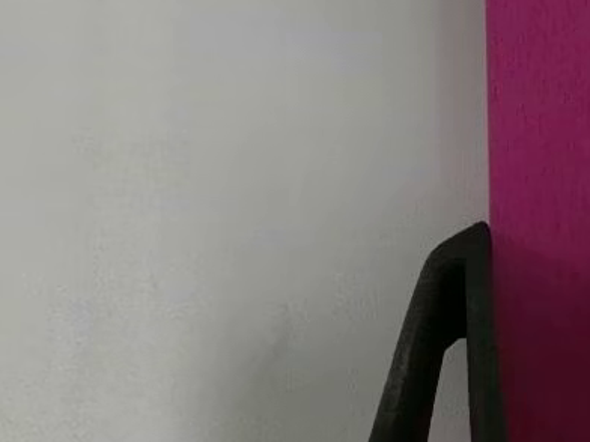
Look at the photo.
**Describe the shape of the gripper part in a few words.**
Narrow, tapering upside-down V

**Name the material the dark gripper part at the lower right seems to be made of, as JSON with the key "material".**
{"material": "plastic"}

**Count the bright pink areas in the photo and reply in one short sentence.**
There is one bright pink area.

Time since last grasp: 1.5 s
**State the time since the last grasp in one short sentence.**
The time since the last grasp is 1.5 s.

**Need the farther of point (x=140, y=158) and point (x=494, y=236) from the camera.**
point (x=140, y=158)

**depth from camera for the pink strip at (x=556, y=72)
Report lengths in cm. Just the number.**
12.0

